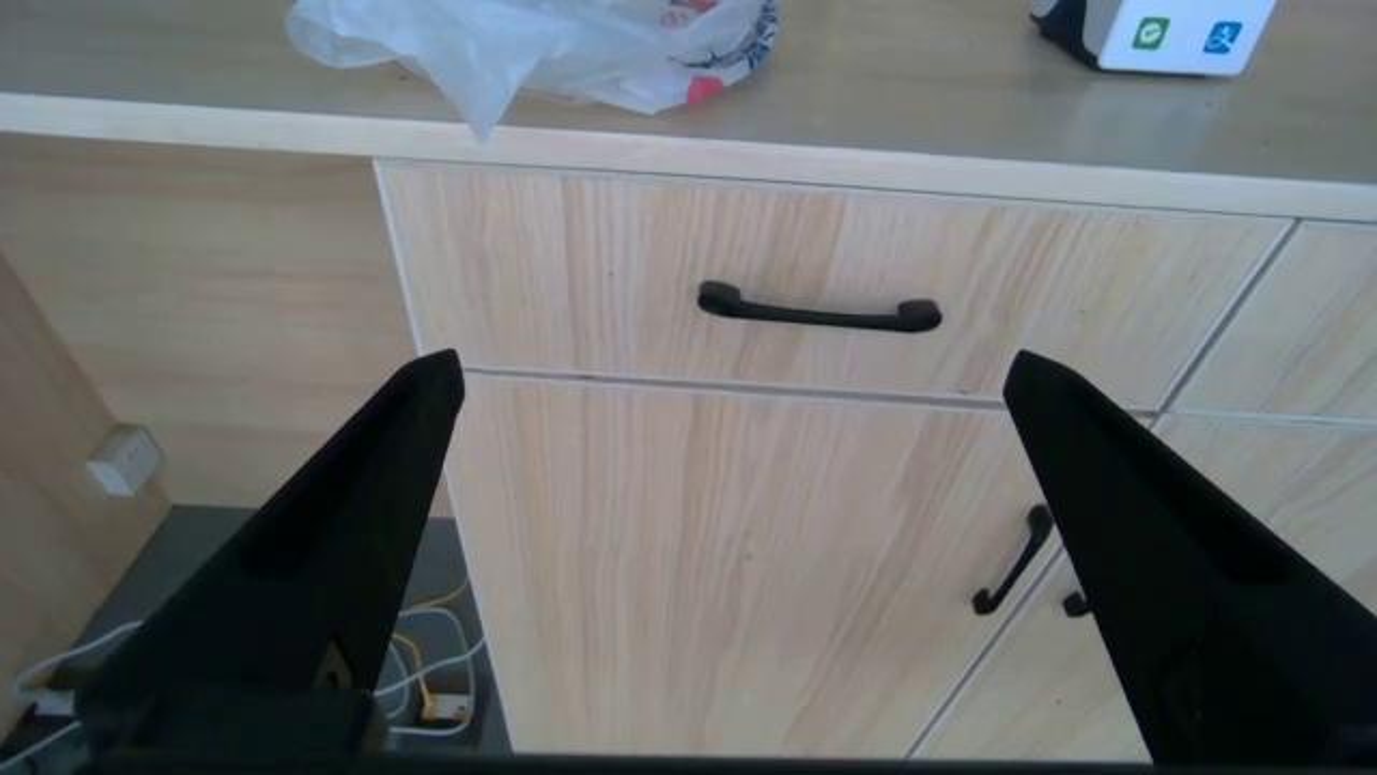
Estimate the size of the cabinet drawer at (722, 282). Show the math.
Real size: about 41.9 cm
Opposite edges: (406, 263), (1218, 314)
Size in pixels = sqrt((1218 - 406)^2 + (314 - 263)^2) = 814 px
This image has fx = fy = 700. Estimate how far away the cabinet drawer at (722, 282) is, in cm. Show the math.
Distance = focal length * real size / size in pixels = 700 * 41.9 / 814 = 36.0 cm
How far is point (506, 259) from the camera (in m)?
0.373
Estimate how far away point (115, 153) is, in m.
0.836
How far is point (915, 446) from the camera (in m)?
0.435
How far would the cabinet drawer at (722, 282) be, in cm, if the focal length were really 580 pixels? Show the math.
Distance = focal length * real size / size in pixels = 580 * 41.9 / 814 = 29.9 cm
